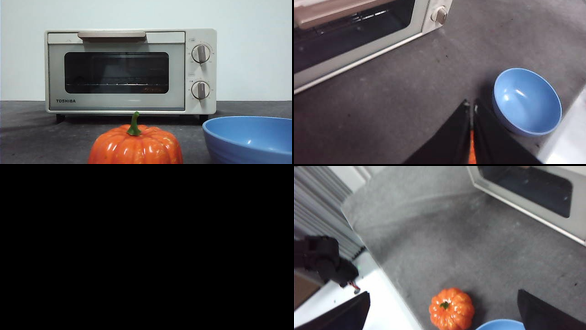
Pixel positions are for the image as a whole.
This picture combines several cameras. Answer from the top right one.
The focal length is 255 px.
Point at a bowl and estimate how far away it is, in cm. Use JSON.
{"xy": [527, 102], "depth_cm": 52.3}
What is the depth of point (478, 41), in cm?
61.2
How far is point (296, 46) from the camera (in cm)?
33.9
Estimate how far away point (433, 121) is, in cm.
44.4
